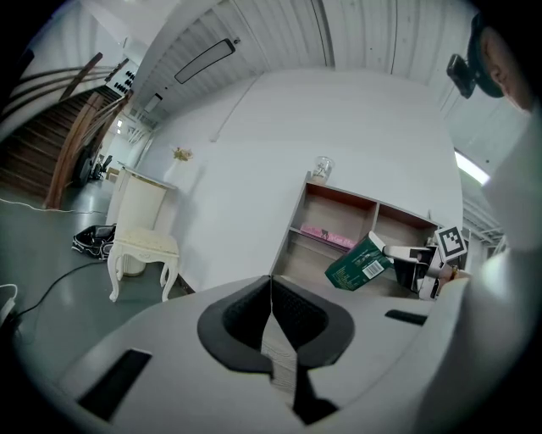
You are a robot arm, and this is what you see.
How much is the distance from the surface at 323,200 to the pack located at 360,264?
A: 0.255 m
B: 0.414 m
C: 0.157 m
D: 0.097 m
B
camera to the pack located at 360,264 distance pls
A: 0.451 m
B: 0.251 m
B
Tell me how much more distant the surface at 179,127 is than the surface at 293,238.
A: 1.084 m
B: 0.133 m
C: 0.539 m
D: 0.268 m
A
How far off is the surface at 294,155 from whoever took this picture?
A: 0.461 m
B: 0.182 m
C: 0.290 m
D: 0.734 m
D
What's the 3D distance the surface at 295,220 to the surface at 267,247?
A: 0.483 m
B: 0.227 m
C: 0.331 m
B
